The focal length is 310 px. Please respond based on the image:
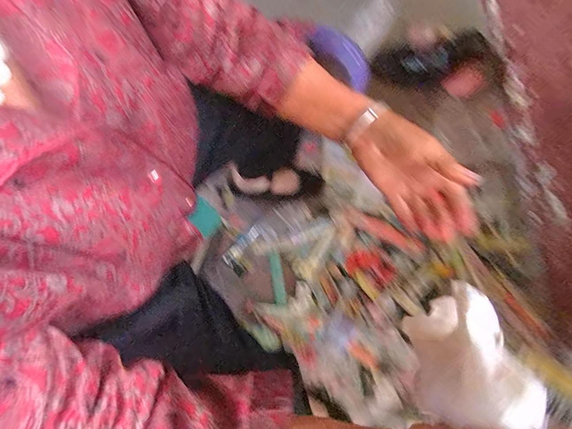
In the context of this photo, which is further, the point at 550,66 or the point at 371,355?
the point at 550,66

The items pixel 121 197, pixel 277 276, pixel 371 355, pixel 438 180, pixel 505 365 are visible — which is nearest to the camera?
pixel 505 365

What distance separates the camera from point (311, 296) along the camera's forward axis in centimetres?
70.2

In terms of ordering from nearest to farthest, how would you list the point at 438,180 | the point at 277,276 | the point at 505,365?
1. the point at 505,365
2. the point at 438,180
3. the point at 277,276

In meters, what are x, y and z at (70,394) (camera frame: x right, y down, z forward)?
(-0.121, 0.101, 0.177)

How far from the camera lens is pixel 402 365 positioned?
2.078 feet

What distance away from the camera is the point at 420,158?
0.966 ft

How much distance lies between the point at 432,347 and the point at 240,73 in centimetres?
29.9

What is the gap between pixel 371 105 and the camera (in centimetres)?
30.8

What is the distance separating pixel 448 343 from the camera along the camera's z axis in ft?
0.685

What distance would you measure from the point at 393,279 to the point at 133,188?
0.610m

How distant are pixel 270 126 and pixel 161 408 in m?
0.539

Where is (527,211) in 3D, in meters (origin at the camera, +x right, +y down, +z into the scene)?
(0.585, -0.008, 0.759)

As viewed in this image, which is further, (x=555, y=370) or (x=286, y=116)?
(x=286, y=116)

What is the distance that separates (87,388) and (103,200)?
0.115 m

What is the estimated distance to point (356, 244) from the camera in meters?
0.734

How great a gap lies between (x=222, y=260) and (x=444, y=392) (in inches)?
23.51

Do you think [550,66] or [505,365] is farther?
[550,66]

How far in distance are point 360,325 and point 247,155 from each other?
1.436 ft

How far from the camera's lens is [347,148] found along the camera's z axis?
1.093 ft

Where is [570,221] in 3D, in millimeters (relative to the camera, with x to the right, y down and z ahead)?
(614, 15, 676)

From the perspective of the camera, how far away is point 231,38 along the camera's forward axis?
31.1cm

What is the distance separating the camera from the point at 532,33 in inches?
30.00
